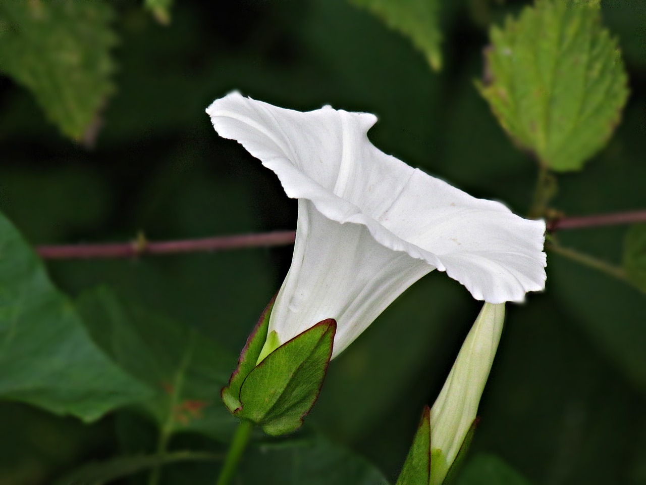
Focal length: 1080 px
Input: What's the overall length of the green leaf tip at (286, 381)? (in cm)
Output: 1.9 centimetres
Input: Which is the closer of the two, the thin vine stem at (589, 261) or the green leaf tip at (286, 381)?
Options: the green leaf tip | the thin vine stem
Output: the green leaf tip
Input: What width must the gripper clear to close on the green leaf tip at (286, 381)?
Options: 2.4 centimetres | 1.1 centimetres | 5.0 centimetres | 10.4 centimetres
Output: 1.1 centimetres
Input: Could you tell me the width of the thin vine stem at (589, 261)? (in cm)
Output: 0.2 centimetres
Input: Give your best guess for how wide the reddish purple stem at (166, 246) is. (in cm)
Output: 0.2 centimetres
